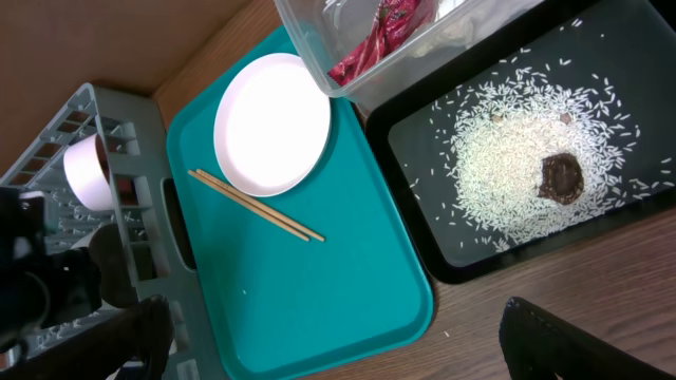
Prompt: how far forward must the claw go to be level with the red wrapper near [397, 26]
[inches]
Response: 11.2 inches

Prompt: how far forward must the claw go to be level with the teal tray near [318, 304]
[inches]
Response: 9.5 inches

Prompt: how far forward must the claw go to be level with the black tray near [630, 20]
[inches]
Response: 9.7 inches

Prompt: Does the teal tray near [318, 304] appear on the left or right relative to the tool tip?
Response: left

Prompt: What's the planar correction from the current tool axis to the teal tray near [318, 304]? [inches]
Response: left by 0.8 inches, then down by 8.8 inches

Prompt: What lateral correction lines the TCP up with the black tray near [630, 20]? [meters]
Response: right by 0.245 meters

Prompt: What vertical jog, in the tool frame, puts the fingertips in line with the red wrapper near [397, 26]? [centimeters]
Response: up by 7.6 centimeters

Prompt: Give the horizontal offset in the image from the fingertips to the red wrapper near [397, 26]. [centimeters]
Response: right by 5.7 centimeters

